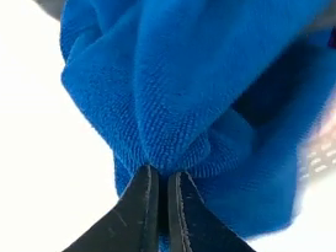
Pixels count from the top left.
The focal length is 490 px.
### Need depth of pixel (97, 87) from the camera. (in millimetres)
about 156 mm

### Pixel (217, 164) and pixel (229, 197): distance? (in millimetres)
about 12 mm

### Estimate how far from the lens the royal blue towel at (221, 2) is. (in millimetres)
about 156 mm

